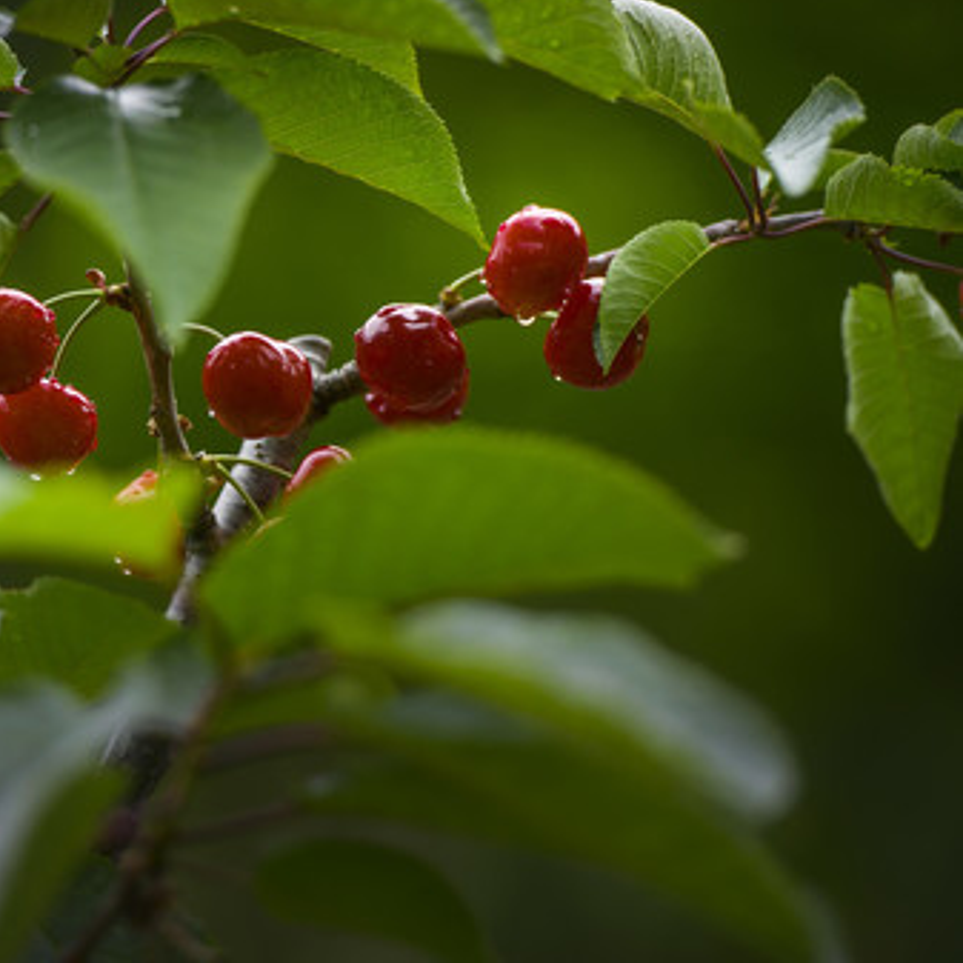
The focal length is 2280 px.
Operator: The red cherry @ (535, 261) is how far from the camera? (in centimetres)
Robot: 44.4 centimetres.
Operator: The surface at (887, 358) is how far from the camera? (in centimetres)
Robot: 40.6 centimetres.
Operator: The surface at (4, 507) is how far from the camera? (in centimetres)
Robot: 26.1 centimetres.
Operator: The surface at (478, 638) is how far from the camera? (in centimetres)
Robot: 27.0 centimetres.
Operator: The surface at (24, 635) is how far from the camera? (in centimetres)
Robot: 34.7 centimetres.
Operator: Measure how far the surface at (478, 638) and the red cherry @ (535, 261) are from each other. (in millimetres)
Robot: 187 millimetres.
